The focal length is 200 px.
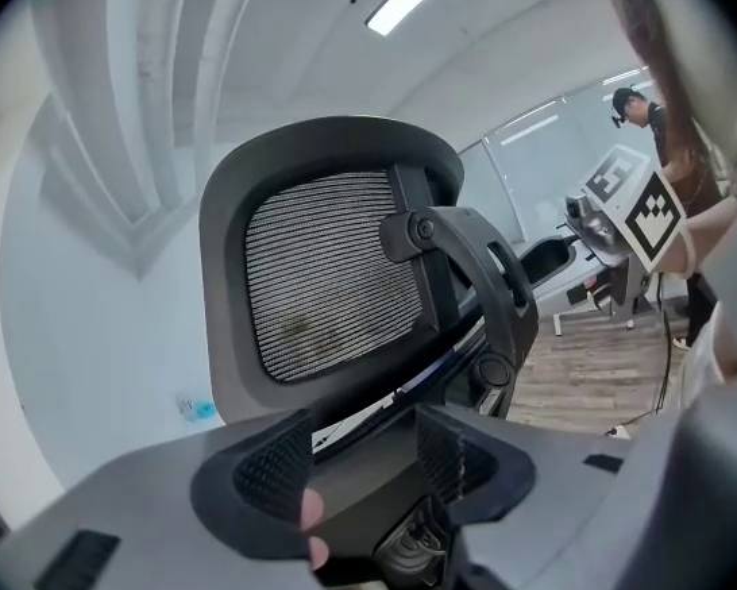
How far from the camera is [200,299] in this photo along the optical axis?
919 mm

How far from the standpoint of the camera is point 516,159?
5.799 ft

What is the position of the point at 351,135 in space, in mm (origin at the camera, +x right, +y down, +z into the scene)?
(-9, -96, 104)

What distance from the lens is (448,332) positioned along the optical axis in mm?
121

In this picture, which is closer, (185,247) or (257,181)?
(257,181)

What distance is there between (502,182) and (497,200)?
21.1cm

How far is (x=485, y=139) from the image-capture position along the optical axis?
6.139ft

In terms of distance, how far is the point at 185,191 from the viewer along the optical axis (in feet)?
2.73

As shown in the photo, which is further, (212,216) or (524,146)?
(524,146)

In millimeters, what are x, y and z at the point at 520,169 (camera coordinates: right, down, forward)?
(1690, -1401, 1781)

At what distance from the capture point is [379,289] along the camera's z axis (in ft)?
0.38

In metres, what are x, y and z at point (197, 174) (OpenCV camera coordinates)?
(-0.879, -0.639, 0.778)

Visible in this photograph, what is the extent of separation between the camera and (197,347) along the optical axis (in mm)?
876

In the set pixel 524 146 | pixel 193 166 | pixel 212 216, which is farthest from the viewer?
pixel 524 146

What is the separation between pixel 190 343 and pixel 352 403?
4.015 feet

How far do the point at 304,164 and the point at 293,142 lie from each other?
0.01 metres

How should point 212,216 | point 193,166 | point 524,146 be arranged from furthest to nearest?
point 524,146
point 193,166
point 212,216

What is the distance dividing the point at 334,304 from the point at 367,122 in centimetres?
11.4

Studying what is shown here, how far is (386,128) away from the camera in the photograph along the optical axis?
112 millimetres

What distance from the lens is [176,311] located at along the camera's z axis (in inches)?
32.66

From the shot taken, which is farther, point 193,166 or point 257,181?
point 193,166

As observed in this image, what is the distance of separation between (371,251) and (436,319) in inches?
2.17

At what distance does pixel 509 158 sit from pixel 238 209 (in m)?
2.81
